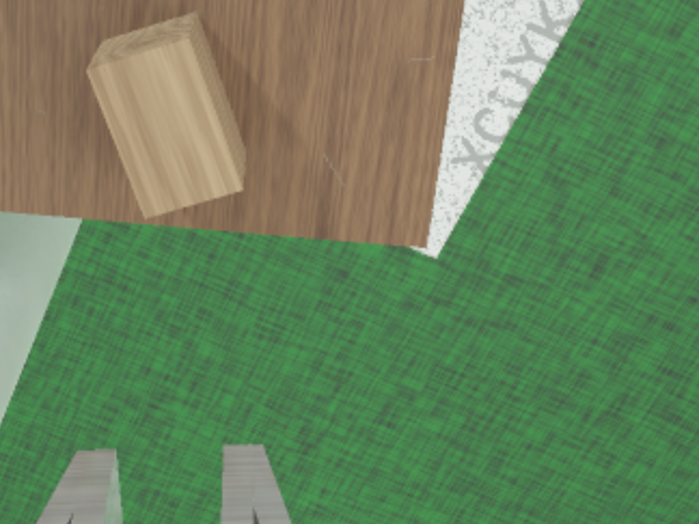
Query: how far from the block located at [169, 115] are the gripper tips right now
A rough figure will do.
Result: About 27 cm straight-line.
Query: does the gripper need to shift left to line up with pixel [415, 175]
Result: No.
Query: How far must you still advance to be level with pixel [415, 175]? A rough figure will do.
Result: Looks like 29 cm.
